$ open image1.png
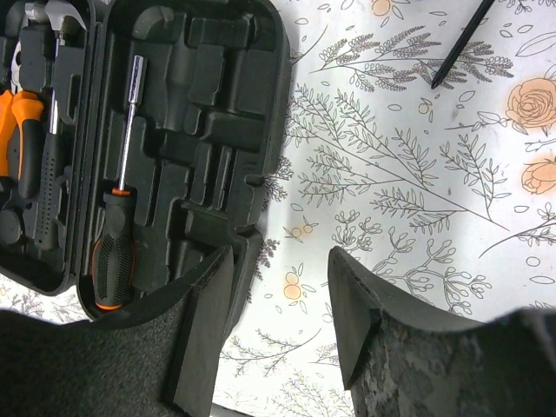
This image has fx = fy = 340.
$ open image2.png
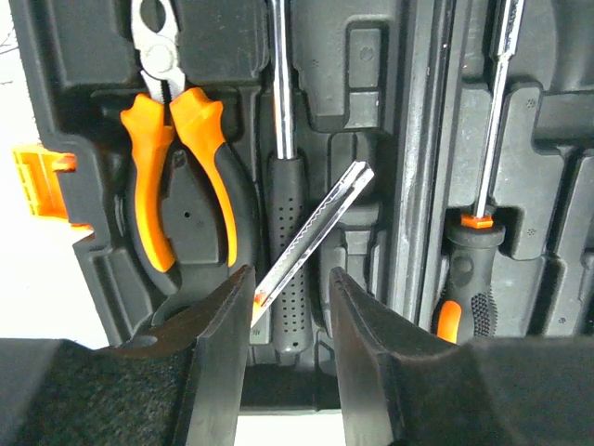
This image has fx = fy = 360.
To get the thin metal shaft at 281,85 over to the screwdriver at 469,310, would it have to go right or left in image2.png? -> Right
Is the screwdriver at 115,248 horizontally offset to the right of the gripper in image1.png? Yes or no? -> No
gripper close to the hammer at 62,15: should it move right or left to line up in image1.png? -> Left
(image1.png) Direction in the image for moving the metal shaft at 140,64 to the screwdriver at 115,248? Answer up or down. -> Down
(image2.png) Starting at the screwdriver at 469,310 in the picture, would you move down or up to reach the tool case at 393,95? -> Up
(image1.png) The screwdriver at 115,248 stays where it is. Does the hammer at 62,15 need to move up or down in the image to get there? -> Down
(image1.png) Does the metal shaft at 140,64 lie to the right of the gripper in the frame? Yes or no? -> No
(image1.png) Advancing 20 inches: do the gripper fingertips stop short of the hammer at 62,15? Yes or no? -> No
